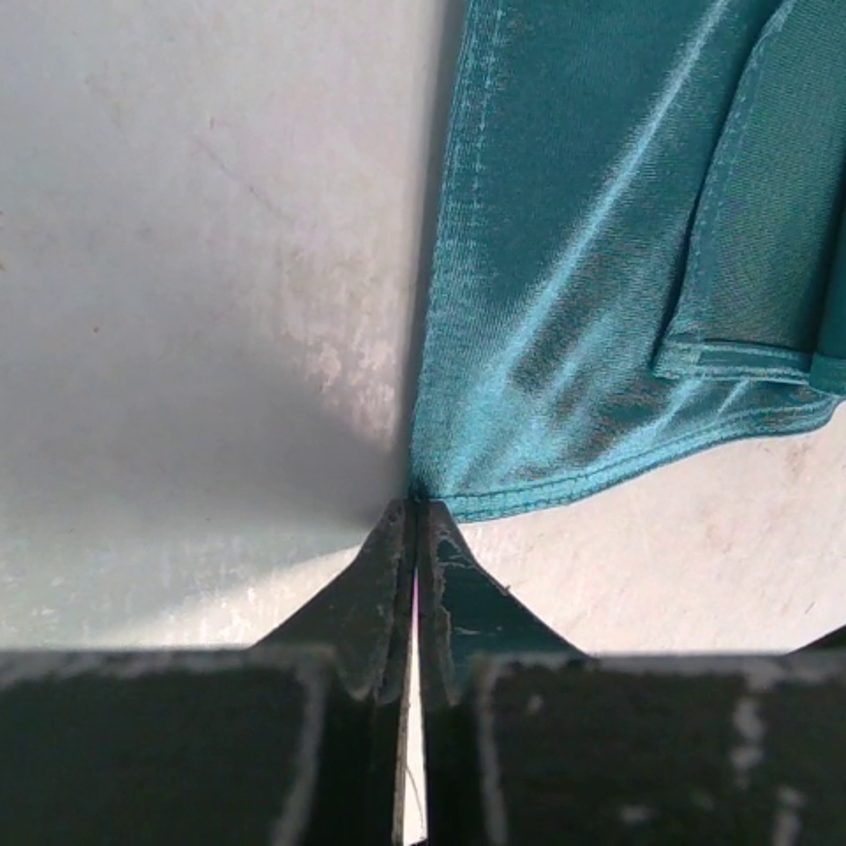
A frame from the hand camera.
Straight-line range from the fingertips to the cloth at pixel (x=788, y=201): 113 mm.
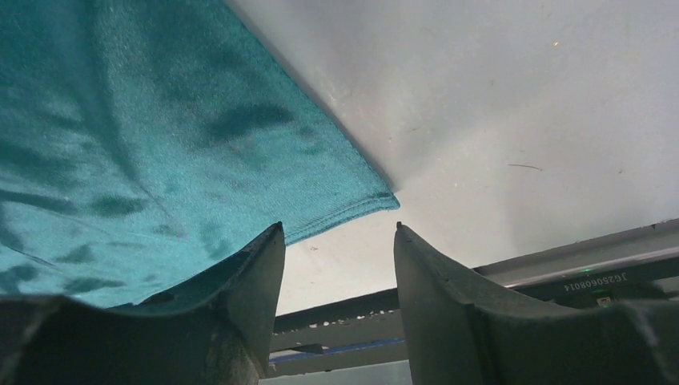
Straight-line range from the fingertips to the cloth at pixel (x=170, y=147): 79 mm.
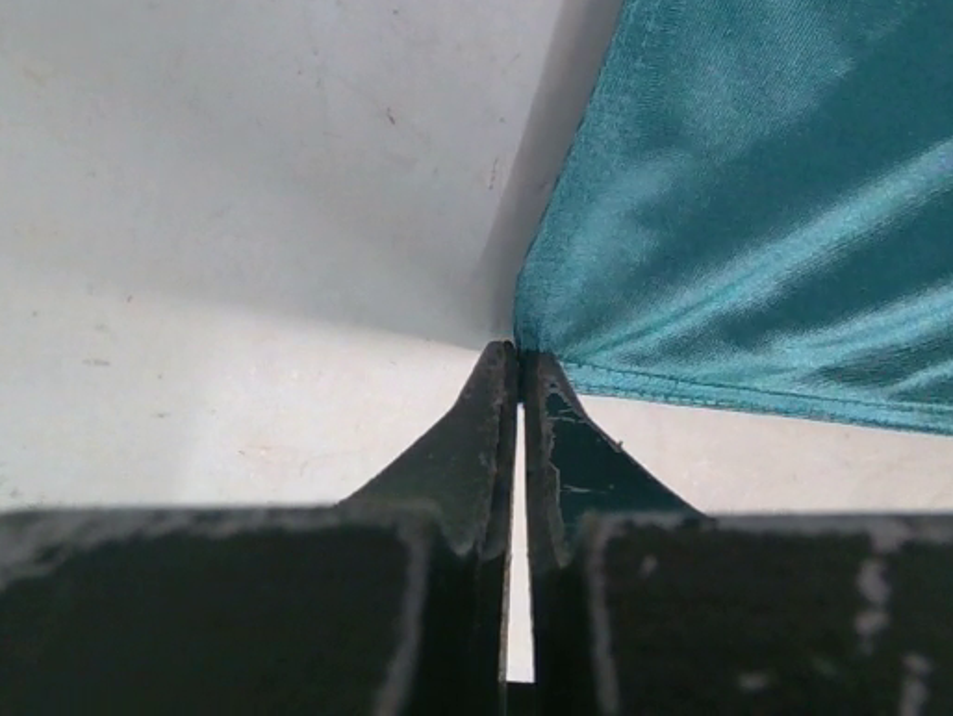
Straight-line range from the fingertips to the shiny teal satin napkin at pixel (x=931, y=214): 86 mm.
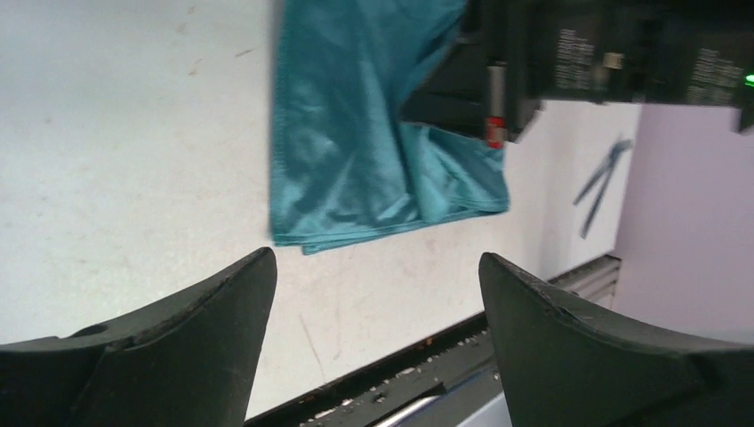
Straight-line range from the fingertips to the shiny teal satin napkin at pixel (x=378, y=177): 173 mm.
